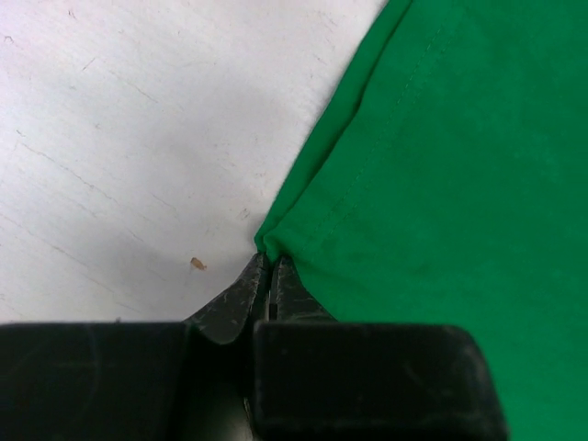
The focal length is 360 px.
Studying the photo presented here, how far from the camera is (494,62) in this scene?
141 mm

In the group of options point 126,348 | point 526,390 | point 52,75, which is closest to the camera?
point 126,348

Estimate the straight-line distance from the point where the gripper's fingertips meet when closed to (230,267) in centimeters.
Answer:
1.9

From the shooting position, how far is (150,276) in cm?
15.3

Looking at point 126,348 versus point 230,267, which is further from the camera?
point 230,267

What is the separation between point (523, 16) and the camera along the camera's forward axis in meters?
0.137

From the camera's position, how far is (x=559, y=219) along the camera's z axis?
0.152 metres

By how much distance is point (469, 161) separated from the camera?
146 mm

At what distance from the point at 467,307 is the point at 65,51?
196mm

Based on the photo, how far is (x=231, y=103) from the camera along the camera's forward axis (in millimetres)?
141

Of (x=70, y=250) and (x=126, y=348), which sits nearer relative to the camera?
(x=126, y=348)

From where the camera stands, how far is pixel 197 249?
0.151 m

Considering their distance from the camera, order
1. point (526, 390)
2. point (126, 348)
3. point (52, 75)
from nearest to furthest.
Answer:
point (126, 348), point (52, 75), point (526, 390)

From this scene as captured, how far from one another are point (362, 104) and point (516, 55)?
0.063 m

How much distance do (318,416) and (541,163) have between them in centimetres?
16.2

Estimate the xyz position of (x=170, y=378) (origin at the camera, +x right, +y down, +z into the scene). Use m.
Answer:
(-0.013, 0.017, 0.040)

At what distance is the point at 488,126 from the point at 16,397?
16.4 centimetres

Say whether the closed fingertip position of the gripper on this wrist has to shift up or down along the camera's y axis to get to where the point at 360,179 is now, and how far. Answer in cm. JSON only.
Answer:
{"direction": "up", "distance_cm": 3.5}

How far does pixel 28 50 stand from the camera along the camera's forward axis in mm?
135

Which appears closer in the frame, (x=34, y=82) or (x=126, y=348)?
(x=126, y=348)

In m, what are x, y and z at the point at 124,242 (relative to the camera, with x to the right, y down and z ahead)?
(-0.068, 0.008, 0.150)

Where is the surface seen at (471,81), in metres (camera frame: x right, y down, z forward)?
(0.073, -0.057, 0.142)

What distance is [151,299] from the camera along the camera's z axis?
0.509 feet

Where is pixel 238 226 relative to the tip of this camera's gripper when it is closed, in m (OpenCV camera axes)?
(-0.015, -0.016, 0.000)

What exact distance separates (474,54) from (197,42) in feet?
0.354

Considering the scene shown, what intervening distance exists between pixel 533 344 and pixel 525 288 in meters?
0.029

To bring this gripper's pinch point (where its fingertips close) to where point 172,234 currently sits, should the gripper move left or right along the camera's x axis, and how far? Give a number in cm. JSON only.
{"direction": "left", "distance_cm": 4.2}
